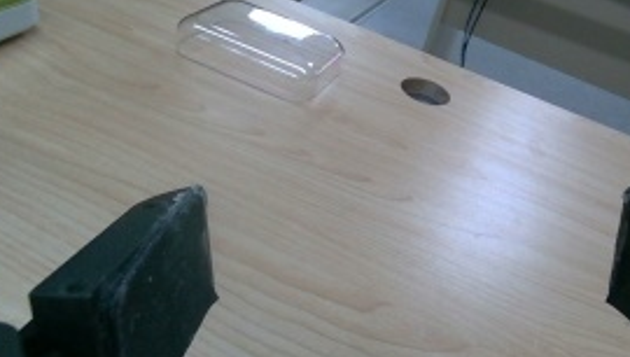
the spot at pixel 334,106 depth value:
450 millimeters
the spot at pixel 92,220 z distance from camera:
298 millimeters
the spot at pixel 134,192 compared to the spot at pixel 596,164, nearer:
the spot at pixel 134,192
